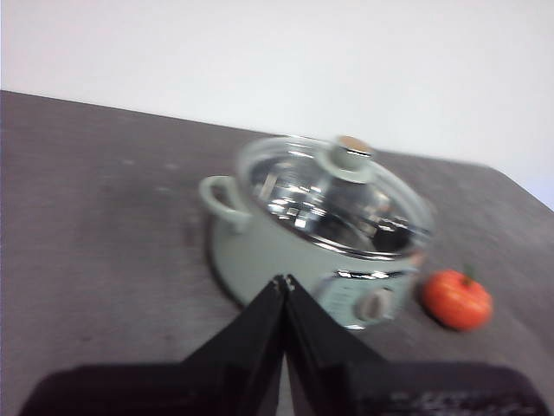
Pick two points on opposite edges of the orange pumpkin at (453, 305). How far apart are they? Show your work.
Physical size ≈ 7.1 cm
Opposite edges: (441, 321), (473, 280)
Size in pixels = √((473 - 441)² + (321 - 280)²) = 52 px
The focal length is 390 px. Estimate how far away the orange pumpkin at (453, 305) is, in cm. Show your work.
Depth = focal length × physical size / size in pixels = 390 × 7.1 / 52 = 53.2 cm
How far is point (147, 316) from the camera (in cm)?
40.1
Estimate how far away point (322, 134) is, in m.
0.963
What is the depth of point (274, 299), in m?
0.109
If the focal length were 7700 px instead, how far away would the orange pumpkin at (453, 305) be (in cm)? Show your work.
Depth = focal length × physical size / size in pixels = 7700 × 7.1 / 52 = 1051.3 cm
